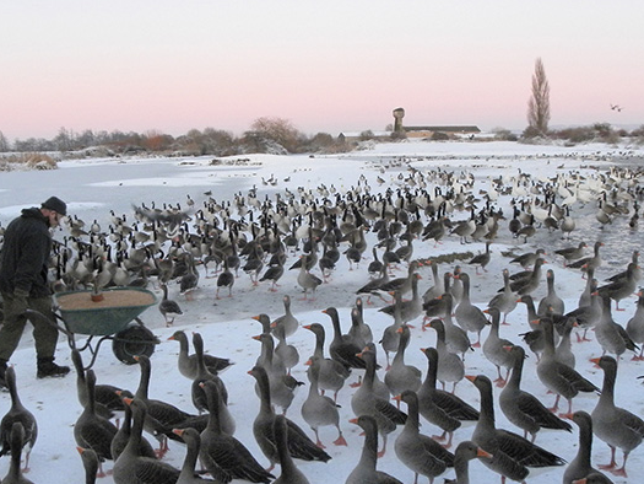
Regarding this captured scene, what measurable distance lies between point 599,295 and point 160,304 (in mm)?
7304

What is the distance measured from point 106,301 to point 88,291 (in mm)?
549

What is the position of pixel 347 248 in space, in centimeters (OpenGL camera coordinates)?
(64, -17, -1601)

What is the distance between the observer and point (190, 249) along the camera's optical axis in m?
16.4

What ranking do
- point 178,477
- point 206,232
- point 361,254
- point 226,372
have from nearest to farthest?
point 178,477, point 226,372, point 361,254, point 206,232

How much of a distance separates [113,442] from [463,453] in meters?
2.84

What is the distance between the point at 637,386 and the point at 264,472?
14.7 ft

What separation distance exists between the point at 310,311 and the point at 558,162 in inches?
1636

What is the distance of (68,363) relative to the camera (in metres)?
8.58

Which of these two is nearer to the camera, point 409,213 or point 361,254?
point 361,254

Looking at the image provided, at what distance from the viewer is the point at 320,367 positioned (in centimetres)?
688

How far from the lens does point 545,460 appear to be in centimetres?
495

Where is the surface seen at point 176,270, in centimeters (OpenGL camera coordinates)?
(-309, -61, -1342)

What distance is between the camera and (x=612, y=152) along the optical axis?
6314cm

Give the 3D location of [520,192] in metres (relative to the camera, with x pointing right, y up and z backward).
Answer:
(8.47, 2.11, -27.54)

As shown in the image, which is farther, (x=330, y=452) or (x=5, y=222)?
(x=5, y=222)

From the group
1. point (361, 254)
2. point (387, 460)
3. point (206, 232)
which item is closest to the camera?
point (387, 460)

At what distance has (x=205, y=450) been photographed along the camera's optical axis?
5.19m

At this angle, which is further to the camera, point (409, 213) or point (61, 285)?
point (409, 213)

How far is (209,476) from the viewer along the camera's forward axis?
546 cm

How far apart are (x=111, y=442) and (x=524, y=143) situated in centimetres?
7917

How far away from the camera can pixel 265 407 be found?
19.1ft

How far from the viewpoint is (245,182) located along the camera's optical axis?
39.0m
